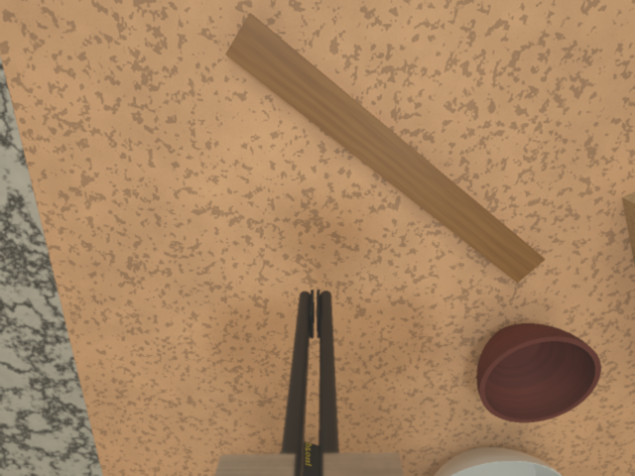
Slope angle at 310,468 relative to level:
90°
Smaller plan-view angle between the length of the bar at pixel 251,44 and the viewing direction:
52°
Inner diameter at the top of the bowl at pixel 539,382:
8 centimeters
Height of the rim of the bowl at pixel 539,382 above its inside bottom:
4 centimeters
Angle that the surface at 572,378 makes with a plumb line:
20°
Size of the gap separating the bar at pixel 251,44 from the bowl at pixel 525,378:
3 centimeters
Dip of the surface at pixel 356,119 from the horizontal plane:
0°
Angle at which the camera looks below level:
64°
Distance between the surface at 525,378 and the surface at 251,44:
33 centimeters
